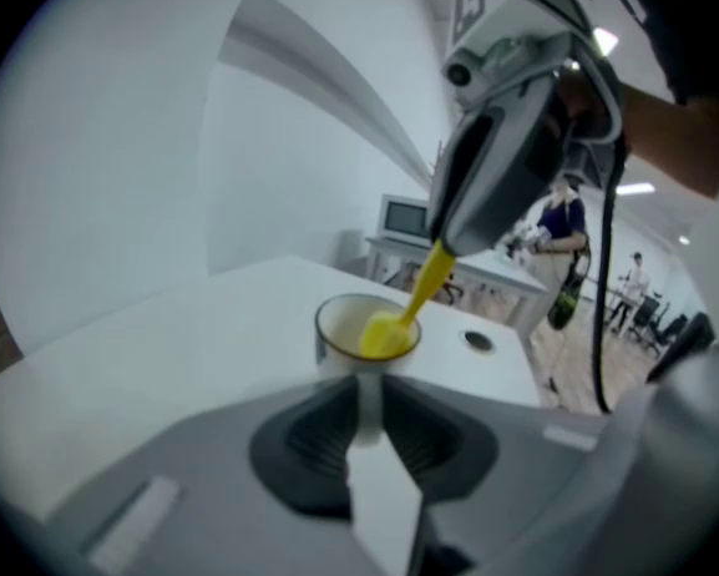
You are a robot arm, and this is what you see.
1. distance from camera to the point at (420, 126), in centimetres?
around 117.3 cm
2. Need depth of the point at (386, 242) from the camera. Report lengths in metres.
around 0.955 m
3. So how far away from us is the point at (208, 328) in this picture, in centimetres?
around 21.7 cm
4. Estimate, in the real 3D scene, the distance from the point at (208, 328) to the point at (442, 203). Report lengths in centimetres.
around 30.0 cm
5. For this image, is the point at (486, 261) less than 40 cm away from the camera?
no
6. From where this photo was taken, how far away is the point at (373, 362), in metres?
around 0.116 m
